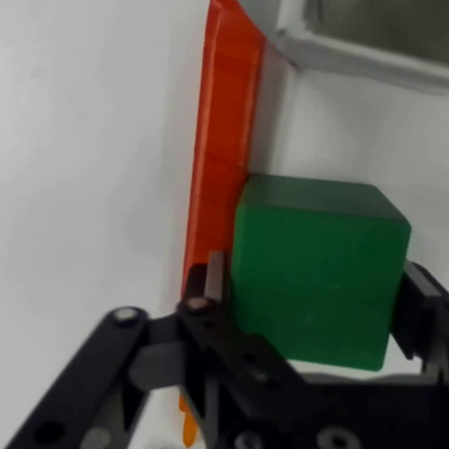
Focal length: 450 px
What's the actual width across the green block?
0.052 m.
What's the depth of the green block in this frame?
0.136 m.
